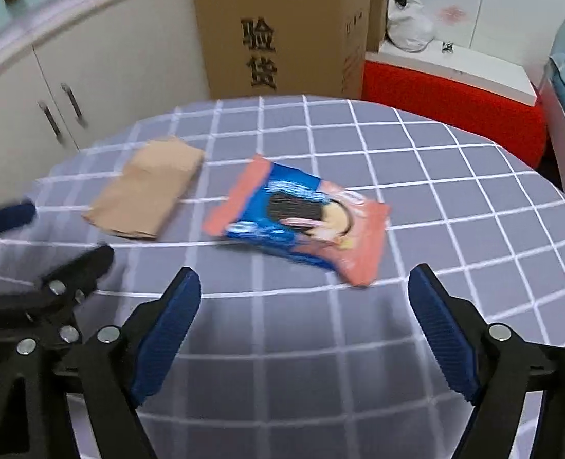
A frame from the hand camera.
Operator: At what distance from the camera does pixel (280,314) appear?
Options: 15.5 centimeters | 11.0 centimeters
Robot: 15.5 centimeters
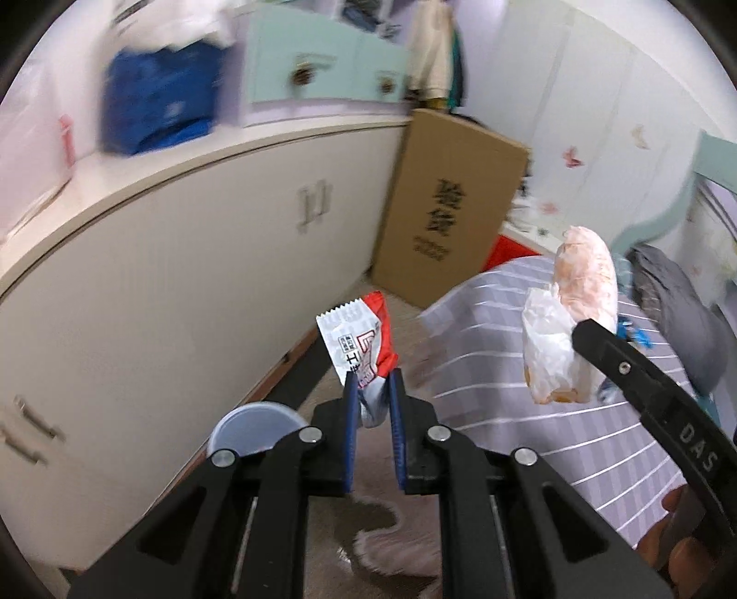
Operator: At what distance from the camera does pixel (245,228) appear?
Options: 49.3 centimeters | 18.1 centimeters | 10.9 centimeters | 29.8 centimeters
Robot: 49.3 centimeters
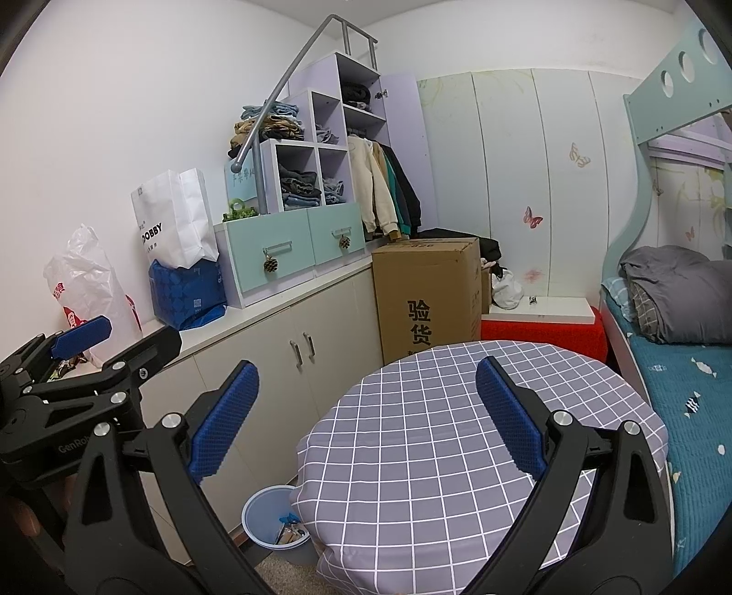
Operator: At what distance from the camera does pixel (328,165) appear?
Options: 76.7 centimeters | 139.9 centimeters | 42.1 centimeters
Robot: 139.9 centimeters
